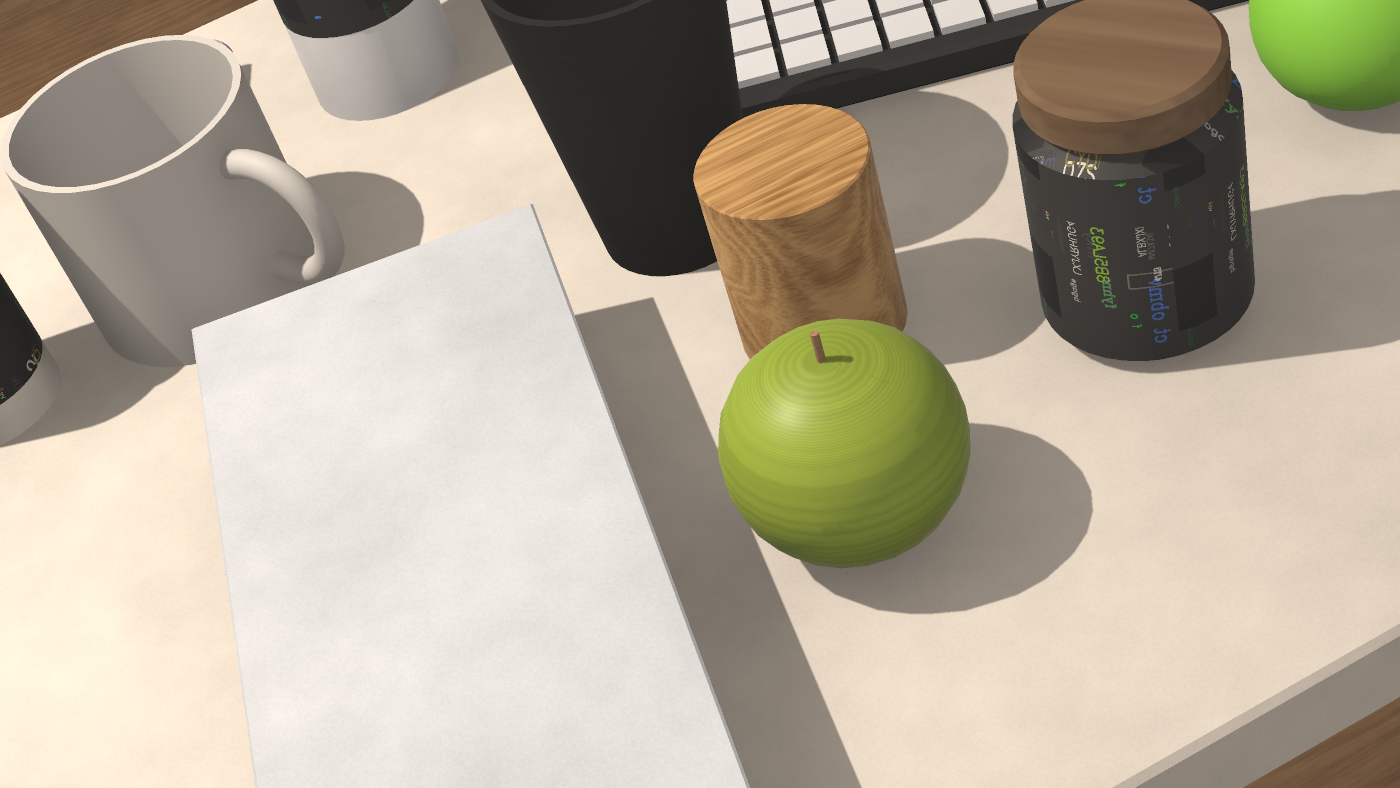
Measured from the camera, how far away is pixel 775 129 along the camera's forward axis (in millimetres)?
626

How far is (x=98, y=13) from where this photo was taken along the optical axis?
234.4cm

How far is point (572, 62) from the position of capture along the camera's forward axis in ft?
2.053

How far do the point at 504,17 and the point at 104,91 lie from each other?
191 mm

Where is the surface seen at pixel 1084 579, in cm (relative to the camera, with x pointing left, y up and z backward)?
(-10.6, -5.1, -56.3)

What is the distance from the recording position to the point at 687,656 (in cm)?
51.1

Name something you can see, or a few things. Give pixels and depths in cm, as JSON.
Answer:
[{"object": "cylinder", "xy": [799, 223], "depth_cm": 59.8}, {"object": "mug", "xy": [174, 210], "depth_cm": 68.2}]

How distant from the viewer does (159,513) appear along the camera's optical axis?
0.672 m

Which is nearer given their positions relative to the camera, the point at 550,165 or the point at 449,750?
the point at 449,750

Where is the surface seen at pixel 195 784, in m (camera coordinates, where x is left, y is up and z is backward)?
(0.144, -0.111, -0.585)

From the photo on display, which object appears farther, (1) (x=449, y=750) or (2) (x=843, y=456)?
(2) (x=843, y=456)

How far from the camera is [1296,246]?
0.636 metres

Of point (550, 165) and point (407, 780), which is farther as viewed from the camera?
point (550, 165)

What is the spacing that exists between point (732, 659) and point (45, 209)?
0.287 meters

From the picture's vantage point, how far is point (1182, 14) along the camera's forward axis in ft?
1.883

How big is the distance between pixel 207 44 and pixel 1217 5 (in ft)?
1.171

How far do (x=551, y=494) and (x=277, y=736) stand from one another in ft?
0.322

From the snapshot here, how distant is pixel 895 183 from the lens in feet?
2.309
